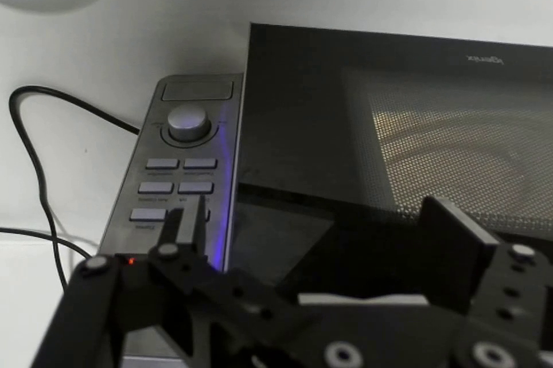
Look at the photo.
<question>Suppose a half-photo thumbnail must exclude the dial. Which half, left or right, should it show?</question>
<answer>right</answer>
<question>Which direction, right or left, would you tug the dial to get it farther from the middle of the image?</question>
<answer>left</answer>
